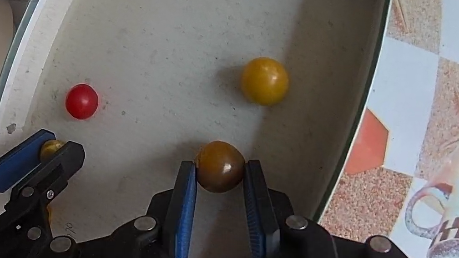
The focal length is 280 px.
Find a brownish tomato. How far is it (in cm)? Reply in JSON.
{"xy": [219, 166], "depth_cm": 11.3}
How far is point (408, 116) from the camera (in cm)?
11.3
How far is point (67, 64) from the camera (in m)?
0.174
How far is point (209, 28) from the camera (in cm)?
14.6
